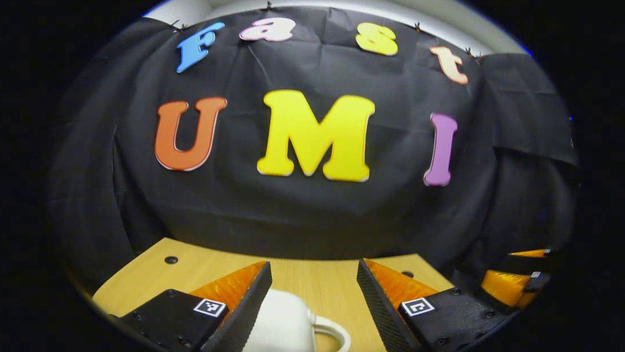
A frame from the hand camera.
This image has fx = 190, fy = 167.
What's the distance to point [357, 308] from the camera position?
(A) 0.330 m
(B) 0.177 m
A
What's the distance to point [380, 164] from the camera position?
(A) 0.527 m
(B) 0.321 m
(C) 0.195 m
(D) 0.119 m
A
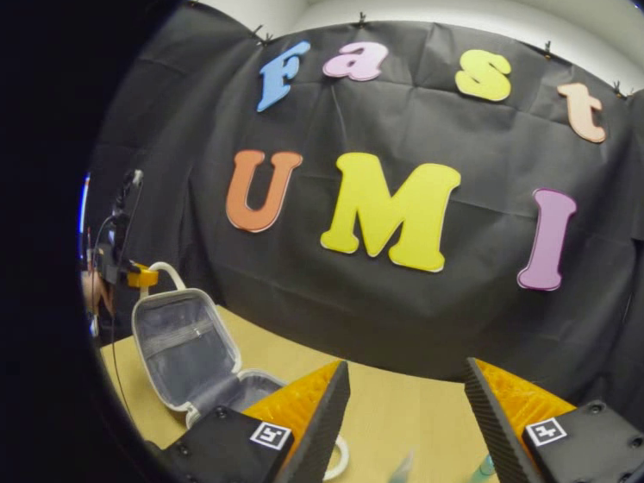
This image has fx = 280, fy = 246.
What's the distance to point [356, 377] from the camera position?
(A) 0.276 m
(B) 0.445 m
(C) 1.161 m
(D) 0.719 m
D
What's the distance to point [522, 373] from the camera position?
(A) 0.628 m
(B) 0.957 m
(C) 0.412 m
A
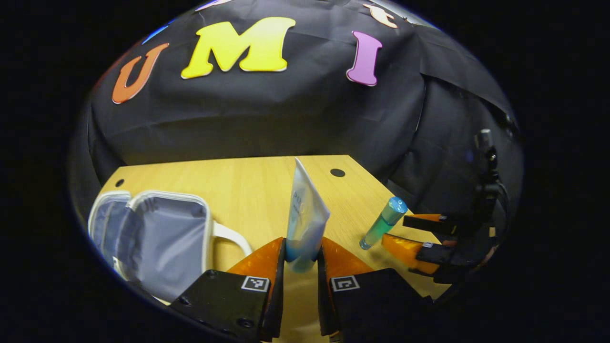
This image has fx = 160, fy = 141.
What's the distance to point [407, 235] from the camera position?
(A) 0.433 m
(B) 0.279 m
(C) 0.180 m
B
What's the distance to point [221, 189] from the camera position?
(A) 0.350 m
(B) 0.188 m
A
